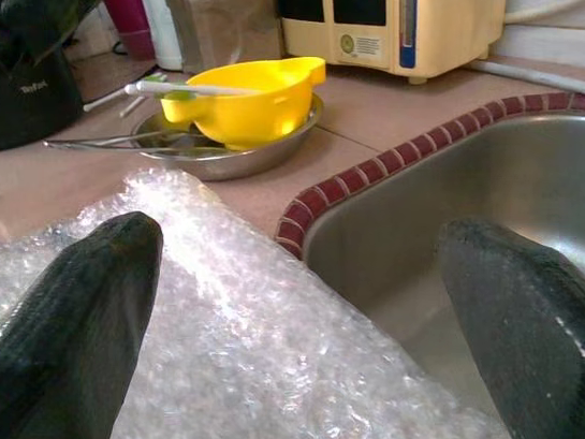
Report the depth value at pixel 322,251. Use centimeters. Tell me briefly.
29.8 centimetres.
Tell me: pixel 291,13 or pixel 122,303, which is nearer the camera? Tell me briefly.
Pretty sure it's pixel 122,303.
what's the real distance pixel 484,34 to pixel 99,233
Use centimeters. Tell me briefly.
approx 46.0 centimetres
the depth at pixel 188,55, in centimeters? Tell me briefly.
I'd estimate 53.7 centimetres.
